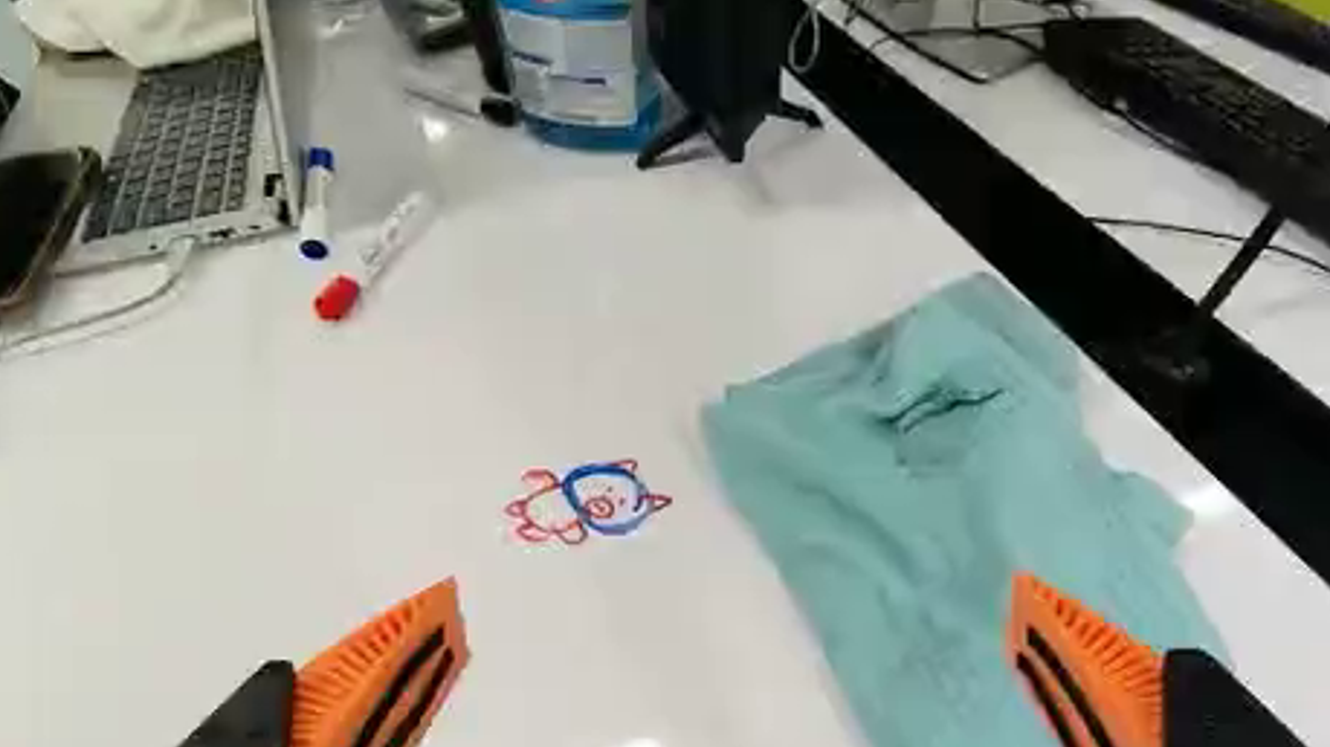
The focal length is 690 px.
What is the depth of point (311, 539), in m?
0.339
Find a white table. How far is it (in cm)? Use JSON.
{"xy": [163, 592], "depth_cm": 32.2}
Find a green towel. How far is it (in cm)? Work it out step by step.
Location: (943, 560)
Endpoints: (824, 656), (1142, 476)
Size in pixels = sqrt((1142 - 824)^2 + (656 - 476)^2) = 365 px
True size ≈ 17.7 cm
Distance = focal length * true size / size in pixels = 690 * 17.7 / 365 = 33.5 cm
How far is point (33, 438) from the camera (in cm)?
37.5
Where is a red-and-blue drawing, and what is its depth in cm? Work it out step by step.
Location: (586, 505)
Endpoints: (505, 511), (666, 495)
Size in pixels = sqrt((666 - 505)^2 + (511 - 495)^2) = 162 px
True size ≈ 8.1 cm
Distance = focal length * true size / size in pixels = 690 * 8.1 / 162 = 34.5 cm
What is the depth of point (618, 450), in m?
0.372
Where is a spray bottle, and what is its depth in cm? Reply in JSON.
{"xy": [572, 41], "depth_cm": 47.8}
